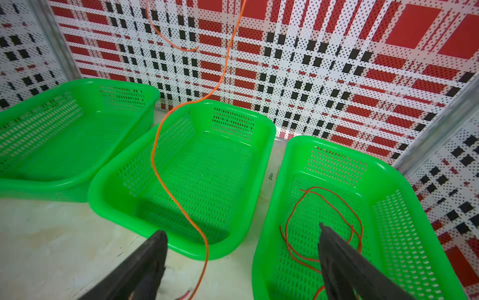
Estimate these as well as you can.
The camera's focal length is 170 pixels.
What left-right and up-down translation of the end effector aligns it with the green basket at (403, 249), leaving depth alone? Roughly is fine. Tell me briefly.
Translate 287 mm to the right and 196 mm down.
Please tell me the depth of the green basket at (403, 249) as seen from the camera. Roughly is fine. Tell me briefly.
About 297 mm.
